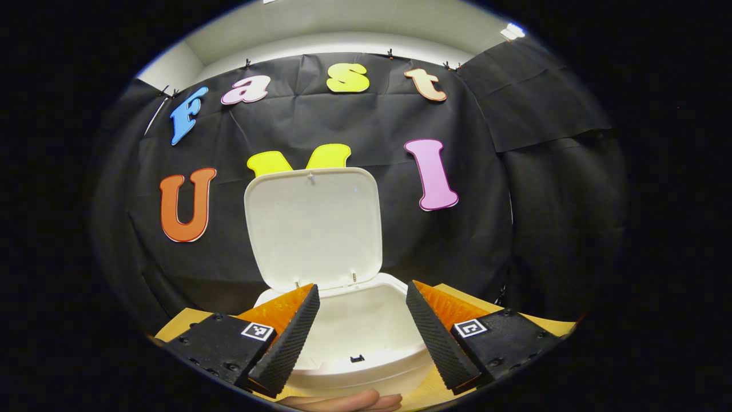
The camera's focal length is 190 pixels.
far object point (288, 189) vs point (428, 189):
Point (428, 189).
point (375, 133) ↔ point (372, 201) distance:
478 millimeters.
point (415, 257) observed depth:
658 millimeters.
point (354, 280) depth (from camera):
255 millimeters.
